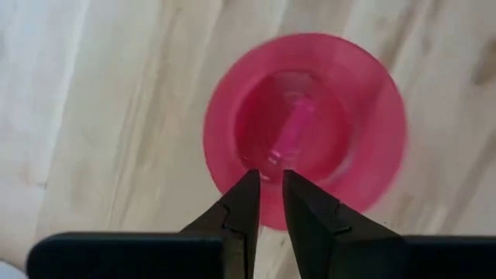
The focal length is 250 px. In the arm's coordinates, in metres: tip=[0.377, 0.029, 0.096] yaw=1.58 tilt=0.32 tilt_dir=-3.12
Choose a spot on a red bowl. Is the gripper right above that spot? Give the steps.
Red bowl: at (305, 111)
Spot straight below the gripper: (264, 163)
Gap right in the picture ≈ 0.031 m
Gap up in the picture ≈ 0.038 m
Picture right, in the arm's axes = (cos(yaw), sin(yaw)) = (cos(1.58), sin(1.58)) = (-0.009, 1.000)
Picture up, in the arm's axes = (-sin(yaw), cos(yaw)) = (-1.000, -0.009)
Move = gap right × picture right + gap up × picture up = 0.031 × (-0.009, 1.000) + 0.038 × (-1.000, -0.009) = (-0.038, 0.031) m
New position = tip + move = (0.377, 0.029) + (-0.038, 0.031) = (0.339, 0.060) m
Distance to move = √((-0.038)² + 0.031²) = 0.049 m
Lined up (within 0.02 m)? 0.049 ≥ 0.02, so no
